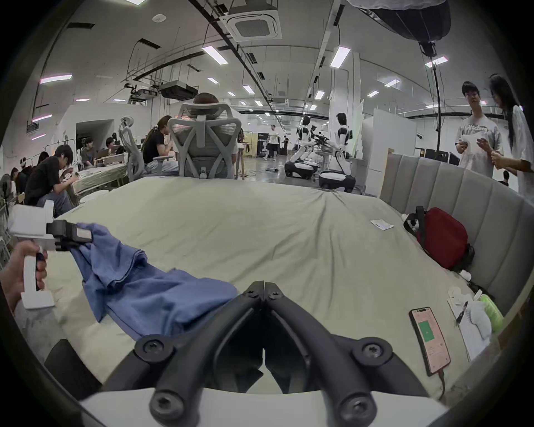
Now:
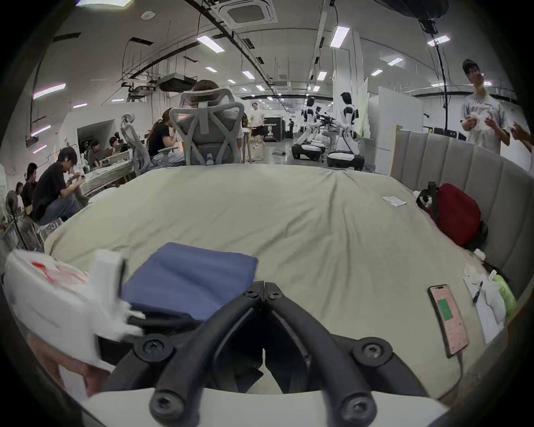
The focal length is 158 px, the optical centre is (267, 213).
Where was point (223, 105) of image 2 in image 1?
[221, 120]
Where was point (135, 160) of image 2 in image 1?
[130, 164]
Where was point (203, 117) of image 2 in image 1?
[200, 130]
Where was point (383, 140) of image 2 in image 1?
[374, 161]
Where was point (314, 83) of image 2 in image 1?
[312, 102]
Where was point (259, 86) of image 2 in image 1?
[257, 102]
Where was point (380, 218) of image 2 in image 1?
[366, 242]
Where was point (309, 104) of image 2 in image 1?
[304, 123]
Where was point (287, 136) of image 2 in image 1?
[281, 153]
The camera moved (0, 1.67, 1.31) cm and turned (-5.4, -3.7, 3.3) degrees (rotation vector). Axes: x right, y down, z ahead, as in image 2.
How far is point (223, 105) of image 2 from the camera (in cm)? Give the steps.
Same point in image 1: (221, 120)
Lens distortion: too large to triangulate
Depth ≈ 81.4 cm
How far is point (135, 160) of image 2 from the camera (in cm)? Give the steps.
Same point in image 1: (130, 164)
Lens distortion: too large to triangulate
Depth ≈ 131.9 cm
